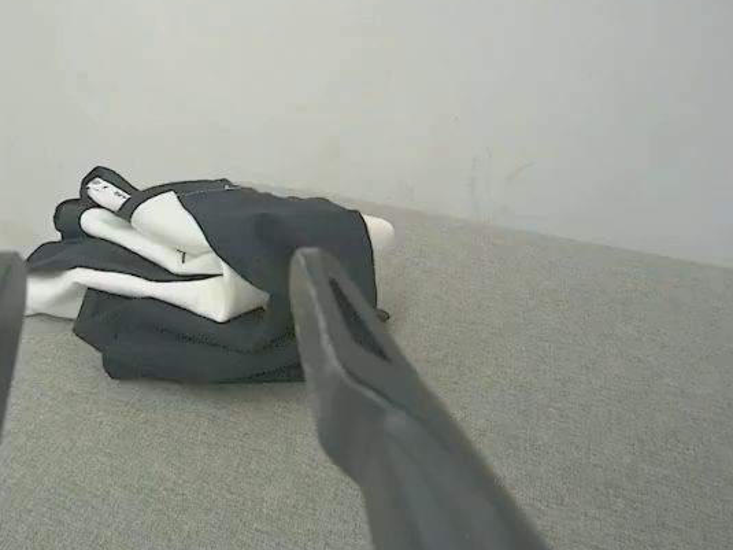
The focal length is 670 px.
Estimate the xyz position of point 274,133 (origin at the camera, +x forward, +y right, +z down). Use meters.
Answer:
(0.748, -0.098, -0.154)

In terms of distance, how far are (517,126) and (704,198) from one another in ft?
0.541

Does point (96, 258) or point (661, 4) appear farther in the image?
point (661, 4)

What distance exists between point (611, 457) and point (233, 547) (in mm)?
162

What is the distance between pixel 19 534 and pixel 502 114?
0.555m

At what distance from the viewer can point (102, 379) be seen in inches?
13.47

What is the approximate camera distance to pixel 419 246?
0.498 meters

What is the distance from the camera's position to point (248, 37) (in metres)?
0.697

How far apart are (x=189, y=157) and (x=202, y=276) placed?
1.579 feet

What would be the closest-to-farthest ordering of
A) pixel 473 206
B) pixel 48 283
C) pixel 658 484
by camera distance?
pixel 658 484, pixel 48 283, pixel 473 206

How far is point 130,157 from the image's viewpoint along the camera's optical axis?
0.808 meters

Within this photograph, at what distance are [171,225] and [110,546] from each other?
0.515ft

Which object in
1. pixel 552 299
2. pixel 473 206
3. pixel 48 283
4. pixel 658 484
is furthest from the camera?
pixel 473 206

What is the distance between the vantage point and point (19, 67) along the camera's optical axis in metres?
0.783

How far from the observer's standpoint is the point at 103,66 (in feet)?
2.477

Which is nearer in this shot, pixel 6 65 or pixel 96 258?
pixel 96 258

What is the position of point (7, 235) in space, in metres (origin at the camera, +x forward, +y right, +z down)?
(0.932, -0.526, -0.050)

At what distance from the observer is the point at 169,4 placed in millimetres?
697

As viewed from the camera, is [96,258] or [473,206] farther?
[473,206]

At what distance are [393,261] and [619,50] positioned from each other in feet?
1.022

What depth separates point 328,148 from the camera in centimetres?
74.1

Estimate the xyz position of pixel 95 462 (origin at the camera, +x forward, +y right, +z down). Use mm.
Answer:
(299, -119, 85)

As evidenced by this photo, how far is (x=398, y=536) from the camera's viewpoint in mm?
75
